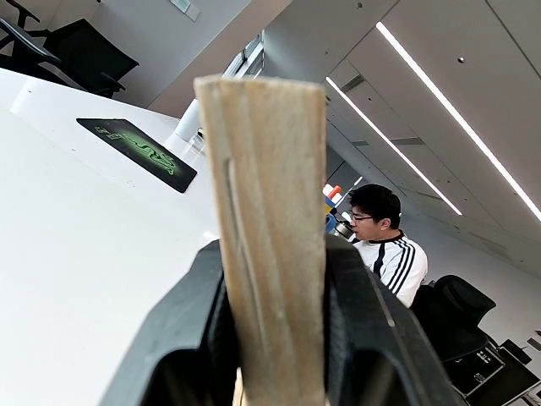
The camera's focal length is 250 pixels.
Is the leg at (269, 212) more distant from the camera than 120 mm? no
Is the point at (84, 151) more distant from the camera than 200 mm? yes
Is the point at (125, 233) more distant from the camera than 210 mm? yes
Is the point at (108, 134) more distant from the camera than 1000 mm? no
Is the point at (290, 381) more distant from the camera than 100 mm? no
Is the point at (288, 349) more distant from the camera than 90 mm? no
